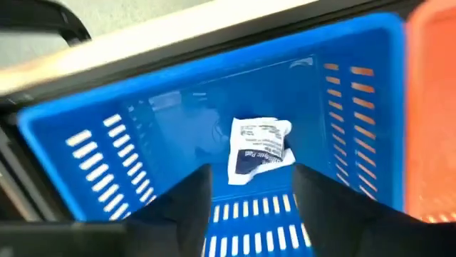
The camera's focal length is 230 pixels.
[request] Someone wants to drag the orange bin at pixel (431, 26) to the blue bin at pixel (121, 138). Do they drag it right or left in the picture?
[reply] left
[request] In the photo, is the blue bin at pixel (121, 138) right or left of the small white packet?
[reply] left
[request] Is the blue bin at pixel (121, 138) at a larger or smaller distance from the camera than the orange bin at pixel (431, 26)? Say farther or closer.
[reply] farther
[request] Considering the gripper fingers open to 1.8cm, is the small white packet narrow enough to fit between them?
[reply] nope
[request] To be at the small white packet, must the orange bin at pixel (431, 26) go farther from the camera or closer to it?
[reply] farther
